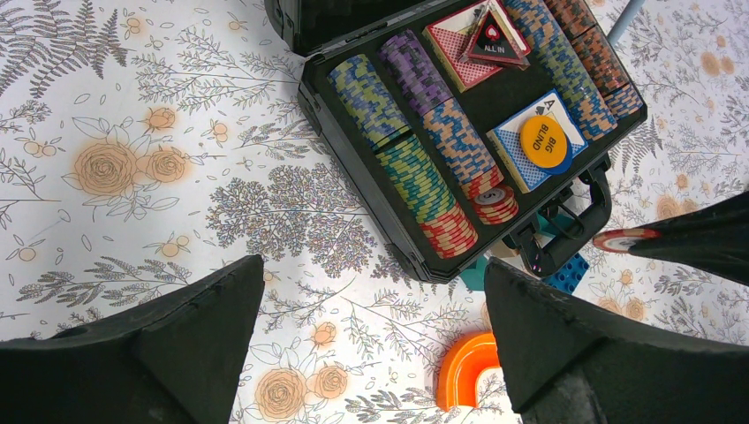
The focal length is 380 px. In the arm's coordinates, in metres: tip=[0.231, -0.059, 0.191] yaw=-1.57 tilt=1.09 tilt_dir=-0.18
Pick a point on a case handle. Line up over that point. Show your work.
Case handle: pixel (544, 260)
Where the gripper would land: (303, 276)
Offset right in the image ≈ 0.221 m
Offset up in the image ≈ 0.016 m
Image right, in the arm's axes = (cos(yaw), sin(yaw)) = (cos(-1.57), sin(-1.57)) = (0.001, -1.000)
Image up, in the arm's axes = (-sin(yaw), cos(yaw)) = (1.000, 0.001)
Move = offset right * image right + offset up * image up = 0.221 * (0.001, -1.000) + 0.016 * (1.000, 0.001) = (0.016, -0.221) m
Target = tip + move = (0.231, -0.059) + (0.016, -0.221) = (0.247, -0.280) m
Distance to move = sqrt(0.016^2 + (-0.221)^2) = 0.222 m
Lined up to begin with (within 0.02 m)? 0.222 >= 0.02, so no
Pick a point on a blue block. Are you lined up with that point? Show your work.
Blue block: pixel (565, 280)
Where the gripper would land: (303, 276)
Offset right in the image ≈ 0.273 m
Offset up in the image ≈ -0.003 m
Image right, in the arm's axes = (cos(yaw), sin(yaw)) = (cos(-1.57), sin(-1.57)) = (0.001, -1.000)
Image up, in the arm's axes = (-sin(yaw), cos(yaw)) = (1.000, 0.001)
Move = offset right * image right + offset up * image up = 0.273 * (0.001, -1.000) + (-0.003) * (1.000, 0.001) = (-0.003, -0.273) m
Target = tip + move = (0.231, -0.059) + (-0.003, -0.273) = (0.228, -0.332) m
Distance to move = sqrt((-0.003)^2 + (-0.273)^2) = 0.273 m
Lined up (within 0.02 m)? 0.273 >= 0.02, so no
